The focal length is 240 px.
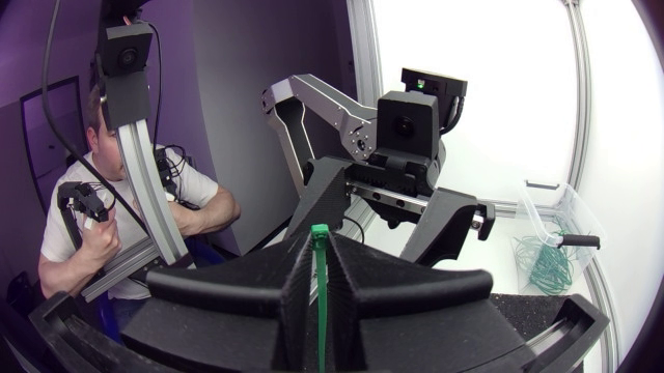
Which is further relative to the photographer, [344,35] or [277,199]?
[344,35]

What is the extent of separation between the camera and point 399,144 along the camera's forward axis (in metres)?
0.175

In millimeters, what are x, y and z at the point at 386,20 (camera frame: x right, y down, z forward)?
(201, -485, 604)

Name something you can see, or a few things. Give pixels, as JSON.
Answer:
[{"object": "tie", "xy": [320, 295]}, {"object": "transparent bin", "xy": [555, 233]}]

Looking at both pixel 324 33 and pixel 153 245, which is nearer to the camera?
pixel 153 245

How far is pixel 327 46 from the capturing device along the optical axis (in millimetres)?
2252

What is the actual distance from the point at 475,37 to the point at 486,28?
0.166 feet

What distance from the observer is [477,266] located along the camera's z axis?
438 mm

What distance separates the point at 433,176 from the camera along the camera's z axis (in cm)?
17.8

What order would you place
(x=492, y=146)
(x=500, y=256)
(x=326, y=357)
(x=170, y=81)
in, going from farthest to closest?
1. (x=170, y=81)
2. (x=492, y=146)
3. (x=500, y=256)
4. (x=326, y=357)

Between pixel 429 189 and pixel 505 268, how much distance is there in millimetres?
482

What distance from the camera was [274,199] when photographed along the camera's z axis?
6.282ft

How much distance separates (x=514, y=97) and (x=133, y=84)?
819mm

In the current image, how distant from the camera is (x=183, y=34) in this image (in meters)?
1.097

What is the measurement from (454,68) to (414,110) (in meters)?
0.586

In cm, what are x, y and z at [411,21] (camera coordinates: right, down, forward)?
(27.1, -46.8, 56.8)

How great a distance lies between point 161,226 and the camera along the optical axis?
0.635ft

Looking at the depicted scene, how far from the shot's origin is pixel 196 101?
48.96 inches
